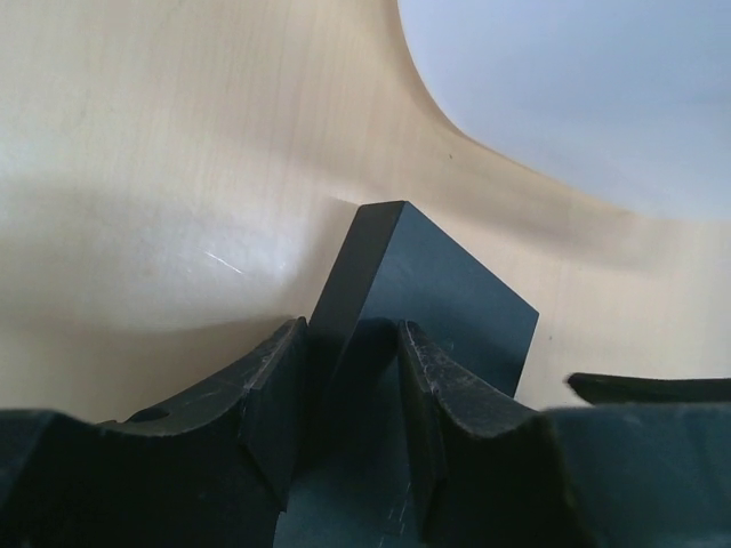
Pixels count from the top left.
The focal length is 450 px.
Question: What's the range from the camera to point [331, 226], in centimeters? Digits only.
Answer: 16.1

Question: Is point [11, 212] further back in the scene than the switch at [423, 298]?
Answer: No

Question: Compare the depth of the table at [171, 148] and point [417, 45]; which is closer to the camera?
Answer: table at [171, 148]

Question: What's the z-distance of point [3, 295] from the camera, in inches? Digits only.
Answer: 4.1

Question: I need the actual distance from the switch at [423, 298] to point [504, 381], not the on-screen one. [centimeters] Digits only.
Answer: 6.1

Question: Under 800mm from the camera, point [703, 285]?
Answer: Yes

